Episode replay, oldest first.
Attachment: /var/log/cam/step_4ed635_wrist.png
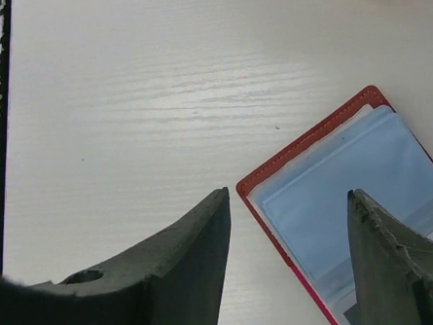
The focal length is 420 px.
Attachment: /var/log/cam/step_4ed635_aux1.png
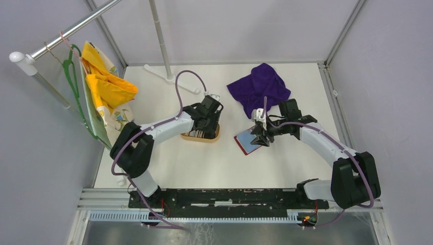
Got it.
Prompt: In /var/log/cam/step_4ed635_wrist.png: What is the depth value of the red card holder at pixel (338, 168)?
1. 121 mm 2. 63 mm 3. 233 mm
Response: 3. 233 mm

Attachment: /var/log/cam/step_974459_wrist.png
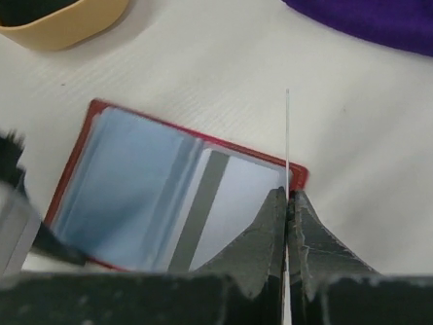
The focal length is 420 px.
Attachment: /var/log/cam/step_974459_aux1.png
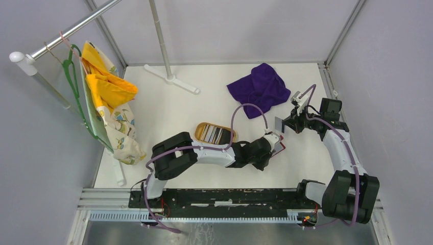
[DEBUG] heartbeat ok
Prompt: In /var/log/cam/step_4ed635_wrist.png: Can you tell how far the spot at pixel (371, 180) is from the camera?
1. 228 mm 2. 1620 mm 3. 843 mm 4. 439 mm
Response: 1. 228 mm

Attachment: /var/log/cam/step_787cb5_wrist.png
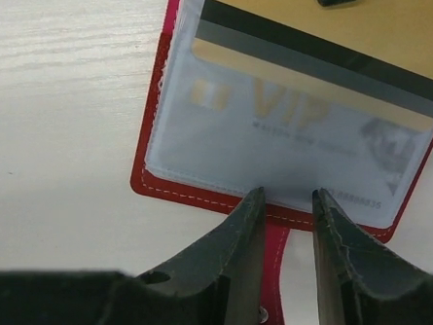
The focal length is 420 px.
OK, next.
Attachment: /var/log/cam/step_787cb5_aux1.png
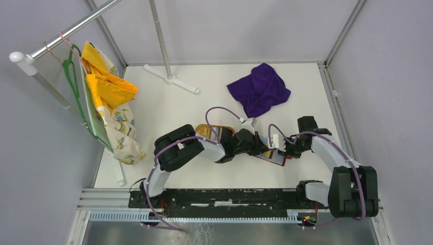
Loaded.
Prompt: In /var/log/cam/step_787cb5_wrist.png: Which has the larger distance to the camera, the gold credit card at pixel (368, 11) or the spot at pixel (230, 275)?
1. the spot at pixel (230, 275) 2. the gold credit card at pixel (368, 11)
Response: 2. the gold credit card at pixel (368, 11)

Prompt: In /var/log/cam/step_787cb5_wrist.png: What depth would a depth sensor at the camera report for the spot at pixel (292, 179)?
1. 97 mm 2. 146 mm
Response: 2. 146 mm

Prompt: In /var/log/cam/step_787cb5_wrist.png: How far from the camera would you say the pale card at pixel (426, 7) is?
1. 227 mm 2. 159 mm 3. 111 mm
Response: 3. 111 mm

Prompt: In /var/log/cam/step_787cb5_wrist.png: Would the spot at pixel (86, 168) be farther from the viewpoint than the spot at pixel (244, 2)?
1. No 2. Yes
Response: 2. Yes

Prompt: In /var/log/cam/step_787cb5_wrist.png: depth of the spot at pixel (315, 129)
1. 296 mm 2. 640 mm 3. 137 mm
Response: 3. 137 mm

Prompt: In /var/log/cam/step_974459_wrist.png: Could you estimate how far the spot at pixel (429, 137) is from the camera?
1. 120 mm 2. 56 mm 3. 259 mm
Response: 3. 259 mm

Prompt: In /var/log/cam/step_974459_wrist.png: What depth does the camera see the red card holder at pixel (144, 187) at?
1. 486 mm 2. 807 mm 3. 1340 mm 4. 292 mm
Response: 4. 292 mm

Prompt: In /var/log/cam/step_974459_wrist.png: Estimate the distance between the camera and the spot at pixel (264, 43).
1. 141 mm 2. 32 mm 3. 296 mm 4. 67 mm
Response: 3. 296 mm

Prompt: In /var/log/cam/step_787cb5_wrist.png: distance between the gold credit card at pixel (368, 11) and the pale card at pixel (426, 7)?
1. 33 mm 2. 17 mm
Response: 2. 17 mm

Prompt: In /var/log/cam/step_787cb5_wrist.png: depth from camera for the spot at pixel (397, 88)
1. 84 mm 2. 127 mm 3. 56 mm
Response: 2. 127 mm

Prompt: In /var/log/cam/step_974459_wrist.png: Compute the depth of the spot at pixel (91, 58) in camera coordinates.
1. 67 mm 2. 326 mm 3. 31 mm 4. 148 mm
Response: 2. 326 mm

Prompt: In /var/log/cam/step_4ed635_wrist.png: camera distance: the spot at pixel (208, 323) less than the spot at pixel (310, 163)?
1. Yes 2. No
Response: 1. Yes

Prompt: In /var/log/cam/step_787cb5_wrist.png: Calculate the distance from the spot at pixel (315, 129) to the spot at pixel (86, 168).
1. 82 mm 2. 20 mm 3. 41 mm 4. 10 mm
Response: 1. 82 mm

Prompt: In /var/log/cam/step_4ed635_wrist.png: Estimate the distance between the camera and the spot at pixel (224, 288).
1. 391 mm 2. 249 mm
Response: 2. 249 mm

